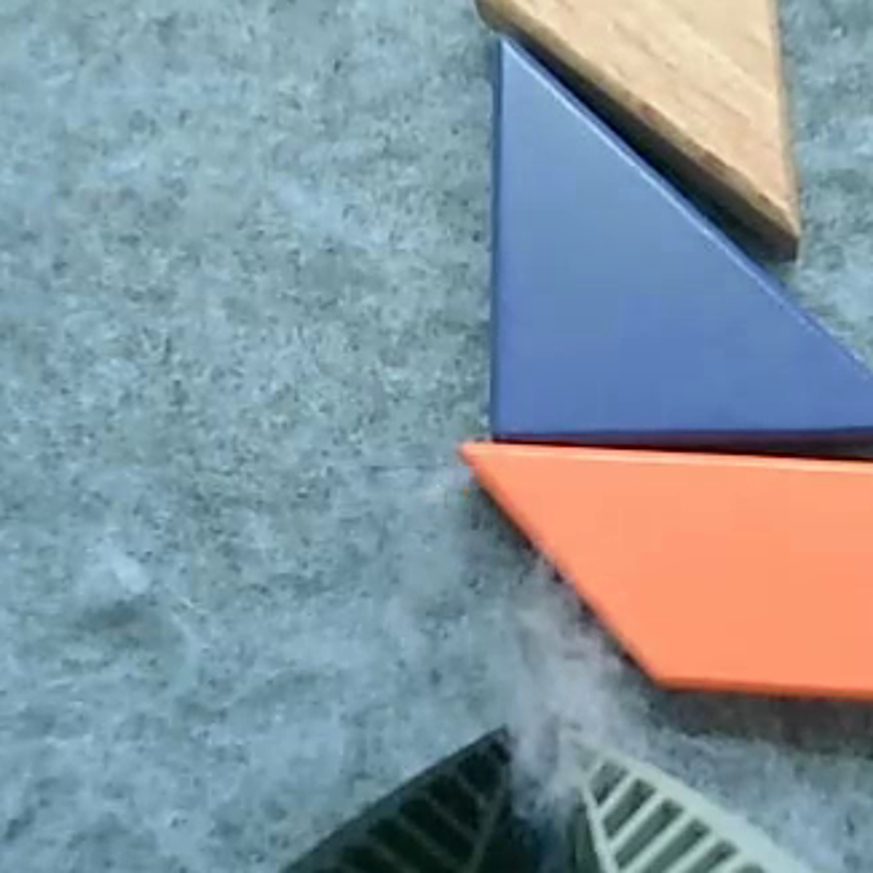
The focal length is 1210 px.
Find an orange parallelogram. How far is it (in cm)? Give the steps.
Pixel: (796, 577)
Edges: (783, 693), (799, 458)
Apparent size = sqrt((799 - 783)^2 + (693 - 458)^2) = 236 px
Actual size ≈ 2.5 cm
Depth = focal length * actual size / apparent size = 1210 * 2.5 / 236 = 12.8 cm
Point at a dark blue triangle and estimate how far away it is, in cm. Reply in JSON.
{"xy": [633, 301], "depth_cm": 13.0}
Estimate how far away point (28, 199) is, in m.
0.14
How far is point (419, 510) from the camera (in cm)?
13.8
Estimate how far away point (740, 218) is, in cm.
13.4
